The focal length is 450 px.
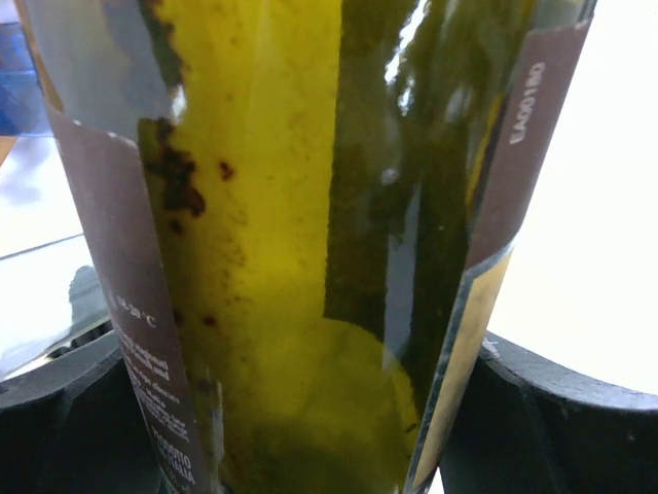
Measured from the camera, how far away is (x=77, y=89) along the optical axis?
0.176 feet

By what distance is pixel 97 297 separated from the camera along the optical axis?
286mm

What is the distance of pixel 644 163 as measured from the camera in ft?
0.91

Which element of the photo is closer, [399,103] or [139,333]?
[399,103]

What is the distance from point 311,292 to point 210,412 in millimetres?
30

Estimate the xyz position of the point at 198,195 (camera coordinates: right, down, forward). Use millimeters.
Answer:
(-16, -6, 55)

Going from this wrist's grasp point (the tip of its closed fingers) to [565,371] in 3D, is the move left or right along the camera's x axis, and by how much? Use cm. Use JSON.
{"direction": "right", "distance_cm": 5.5}

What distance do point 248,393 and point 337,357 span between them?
0.052ft

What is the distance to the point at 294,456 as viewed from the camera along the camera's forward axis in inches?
2.99

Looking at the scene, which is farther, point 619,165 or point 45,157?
point 45,157

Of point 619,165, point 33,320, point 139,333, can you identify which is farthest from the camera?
point 619,165

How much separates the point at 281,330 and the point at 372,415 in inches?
0.93

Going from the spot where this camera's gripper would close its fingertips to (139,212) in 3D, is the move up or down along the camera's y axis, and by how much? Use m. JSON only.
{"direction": "up", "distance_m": 0.024}

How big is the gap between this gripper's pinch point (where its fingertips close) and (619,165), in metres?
0.24

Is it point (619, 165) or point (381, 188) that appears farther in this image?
point (619, 165)

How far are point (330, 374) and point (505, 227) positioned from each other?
0.114ft

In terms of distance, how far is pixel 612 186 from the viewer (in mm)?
285

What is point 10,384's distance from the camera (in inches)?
2.95

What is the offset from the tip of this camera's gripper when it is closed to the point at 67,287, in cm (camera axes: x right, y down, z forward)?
(-15.9, 0.7, 12.7)

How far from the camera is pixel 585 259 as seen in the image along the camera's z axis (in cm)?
30.1

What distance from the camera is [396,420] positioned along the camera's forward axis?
3.02 inches

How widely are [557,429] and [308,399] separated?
3.8 centimetres

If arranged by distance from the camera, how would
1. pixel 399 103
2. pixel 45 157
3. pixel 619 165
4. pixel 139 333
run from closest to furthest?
1. pixel 399 103
2. pixel 139 333
3. pixel 619 165
4. pixel 45 157

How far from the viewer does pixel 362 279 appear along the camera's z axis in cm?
6.1

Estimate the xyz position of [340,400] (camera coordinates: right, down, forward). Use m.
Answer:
(0.002, 0.025, 0.071)

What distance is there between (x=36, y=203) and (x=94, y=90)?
470mm

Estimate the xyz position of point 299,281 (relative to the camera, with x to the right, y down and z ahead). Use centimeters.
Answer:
(-0.4, 0.5, 6.0)
